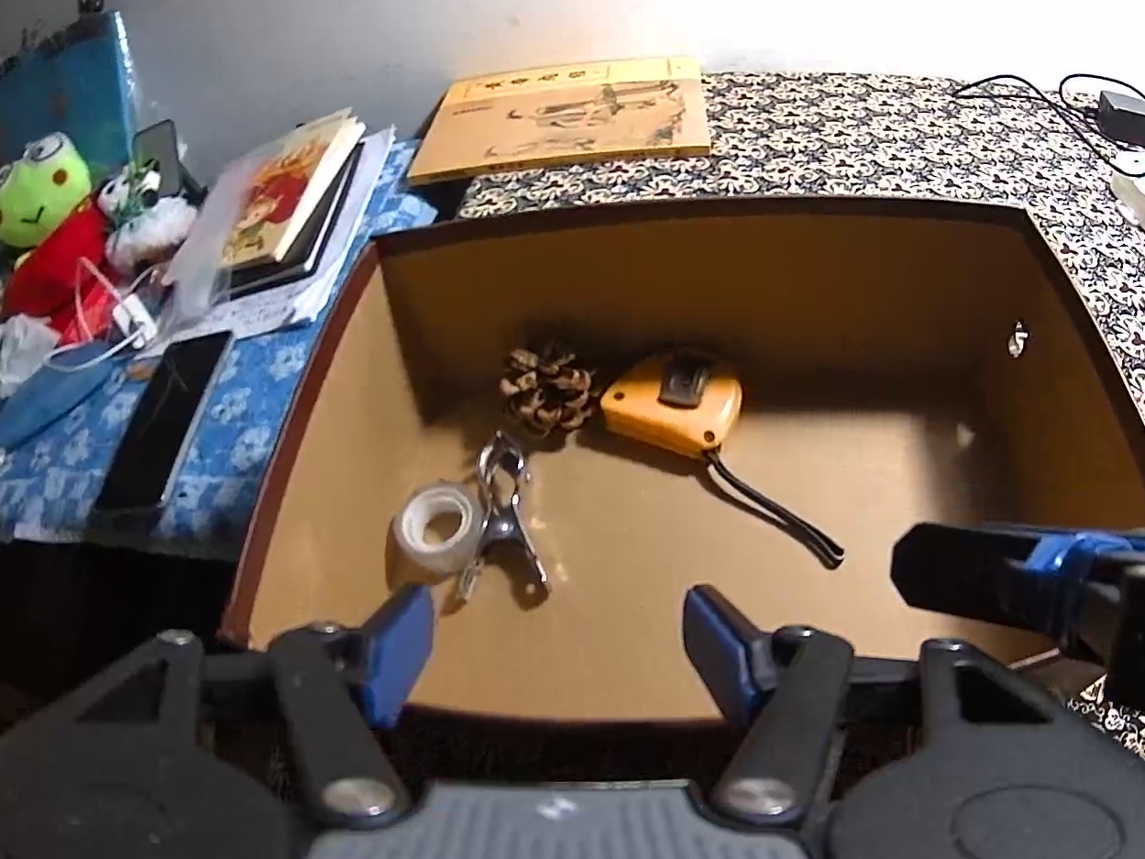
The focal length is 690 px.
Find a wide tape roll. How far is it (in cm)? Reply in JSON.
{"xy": [446, 556], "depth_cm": 30.4}
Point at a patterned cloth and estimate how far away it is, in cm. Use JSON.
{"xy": [49, 481], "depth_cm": 42.8}
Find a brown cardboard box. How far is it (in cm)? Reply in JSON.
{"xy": [864, 320], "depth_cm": 31.5}
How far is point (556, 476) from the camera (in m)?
0.335
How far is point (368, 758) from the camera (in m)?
0.066
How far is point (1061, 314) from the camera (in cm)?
22.8
